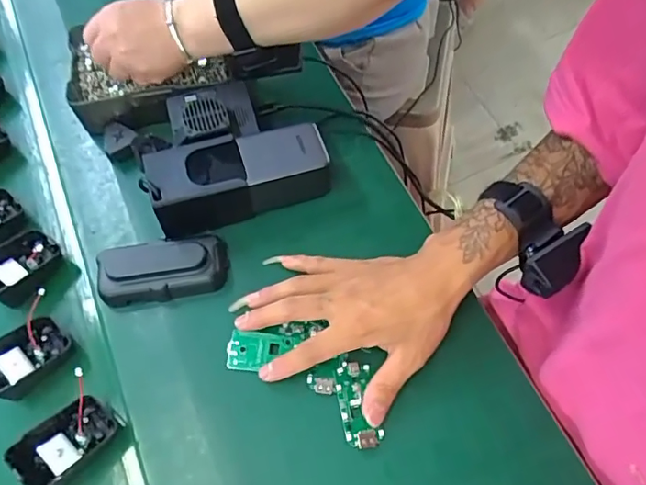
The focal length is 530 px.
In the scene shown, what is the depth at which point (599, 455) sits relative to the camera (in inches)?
14.74

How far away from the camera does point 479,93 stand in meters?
1.49

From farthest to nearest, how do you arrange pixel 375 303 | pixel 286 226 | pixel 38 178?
pixel 38 178 > pixel 286 226 > pixel 375 303

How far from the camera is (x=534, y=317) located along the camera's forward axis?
485 mm

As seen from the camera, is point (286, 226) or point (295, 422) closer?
point (295, 422)

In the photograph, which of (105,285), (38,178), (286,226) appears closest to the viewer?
(105,285)

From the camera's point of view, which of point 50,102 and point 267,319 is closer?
point 267,319

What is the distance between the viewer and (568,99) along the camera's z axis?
42.2 cm

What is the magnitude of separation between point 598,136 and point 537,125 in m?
1.11

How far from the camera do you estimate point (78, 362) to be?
0.45 metres

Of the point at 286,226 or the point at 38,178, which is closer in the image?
the point at 286,226

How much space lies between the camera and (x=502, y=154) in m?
1.38

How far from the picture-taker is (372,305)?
0.40 meters

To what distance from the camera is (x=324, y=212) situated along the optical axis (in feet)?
1.63

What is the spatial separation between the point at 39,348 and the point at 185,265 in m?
0.14

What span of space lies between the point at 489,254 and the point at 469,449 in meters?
0.15

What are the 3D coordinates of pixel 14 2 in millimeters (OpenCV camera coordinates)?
(-355, -276, 614)

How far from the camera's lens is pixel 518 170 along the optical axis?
43.5 centimetres

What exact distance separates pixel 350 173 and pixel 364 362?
0.621ft

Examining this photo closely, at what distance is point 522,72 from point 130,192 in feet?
4.53

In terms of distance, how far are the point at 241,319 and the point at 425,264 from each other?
155 millimetres

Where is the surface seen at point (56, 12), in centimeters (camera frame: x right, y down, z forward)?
(-31.5, -27.1, 63.0)

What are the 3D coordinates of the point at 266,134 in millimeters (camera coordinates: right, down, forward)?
(-51, -97, 475)
